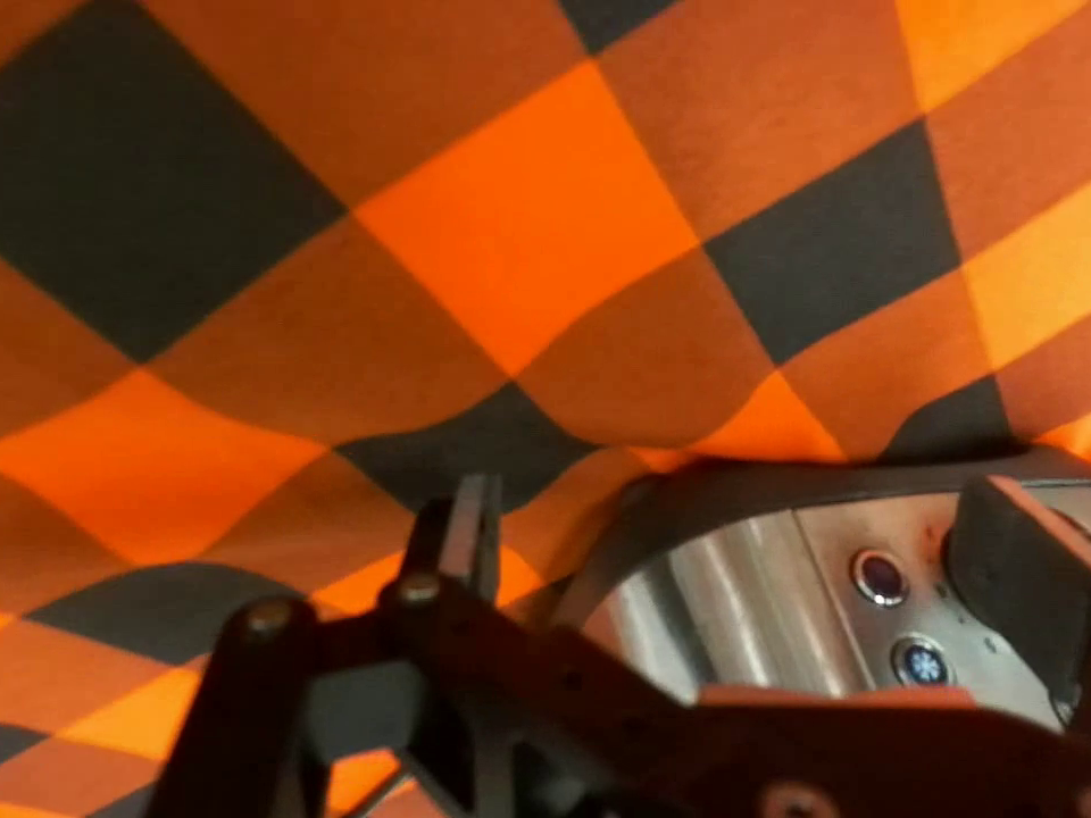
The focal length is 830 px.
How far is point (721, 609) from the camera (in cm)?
15.0
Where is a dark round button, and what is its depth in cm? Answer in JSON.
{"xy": [880, 577], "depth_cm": 15.5}
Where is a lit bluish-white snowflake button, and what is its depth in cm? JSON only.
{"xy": [922, 661], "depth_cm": 14.8}
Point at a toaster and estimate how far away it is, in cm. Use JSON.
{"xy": [749, 608], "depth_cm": 14.9}
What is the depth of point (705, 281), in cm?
13.8
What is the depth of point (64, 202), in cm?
10.6
